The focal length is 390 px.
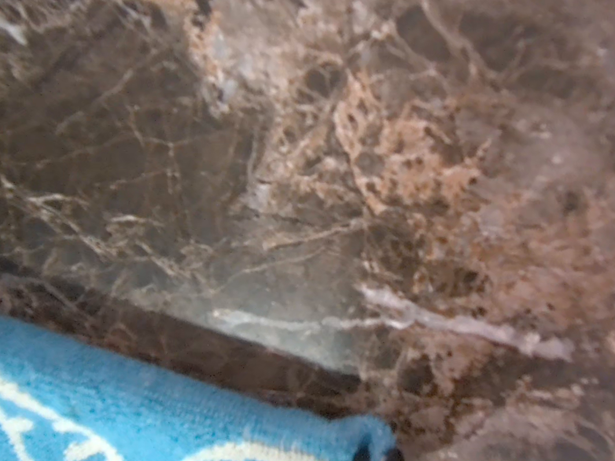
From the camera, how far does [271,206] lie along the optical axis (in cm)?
8.9

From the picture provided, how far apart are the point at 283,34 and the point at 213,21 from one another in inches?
0.59

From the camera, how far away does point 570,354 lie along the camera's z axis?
0.074 meters

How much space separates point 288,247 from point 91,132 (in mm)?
52

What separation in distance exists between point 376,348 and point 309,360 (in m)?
0.017

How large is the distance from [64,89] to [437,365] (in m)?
0.103

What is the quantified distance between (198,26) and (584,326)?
0.098 metres

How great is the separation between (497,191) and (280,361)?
6.3 centimetres

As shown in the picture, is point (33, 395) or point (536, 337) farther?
point (33, 395)

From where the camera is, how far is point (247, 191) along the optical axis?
0.091 metres

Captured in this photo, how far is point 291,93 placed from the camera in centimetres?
8.3

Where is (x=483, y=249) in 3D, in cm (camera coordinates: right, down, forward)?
(3.7, 0.4, 7.5)

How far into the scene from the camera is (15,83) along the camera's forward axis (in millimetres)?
104

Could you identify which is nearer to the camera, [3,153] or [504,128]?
[504,128]

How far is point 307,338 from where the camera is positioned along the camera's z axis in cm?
9.4

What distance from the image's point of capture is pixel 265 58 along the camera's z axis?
3.26 inches

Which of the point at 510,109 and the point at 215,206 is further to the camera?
the point at 215,206

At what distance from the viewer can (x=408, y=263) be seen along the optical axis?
81 millimetres

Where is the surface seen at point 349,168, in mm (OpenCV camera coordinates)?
(9, -12, 82)

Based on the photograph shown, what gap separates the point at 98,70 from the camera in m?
0.096

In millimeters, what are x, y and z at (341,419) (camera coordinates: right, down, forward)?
(9, 44, 94)
